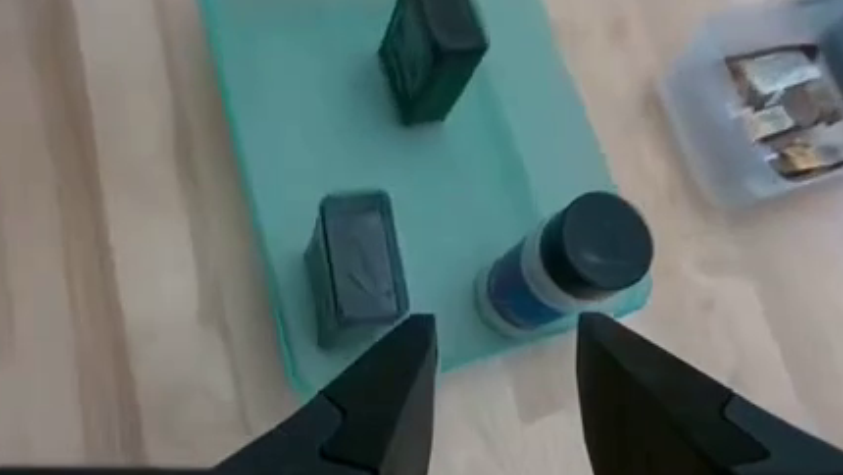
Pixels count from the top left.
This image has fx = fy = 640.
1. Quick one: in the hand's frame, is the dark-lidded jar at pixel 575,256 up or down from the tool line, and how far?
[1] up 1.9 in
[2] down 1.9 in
2
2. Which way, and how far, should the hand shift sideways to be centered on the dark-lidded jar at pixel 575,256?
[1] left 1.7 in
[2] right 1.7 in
2
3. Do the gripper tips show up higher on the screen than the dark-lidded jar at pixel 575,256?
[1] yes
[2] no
2
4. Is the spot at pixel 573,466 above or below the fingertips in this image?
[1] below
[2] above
1
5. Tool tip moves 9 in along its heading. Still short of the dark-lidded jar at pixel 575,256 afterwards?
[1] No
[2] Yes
1
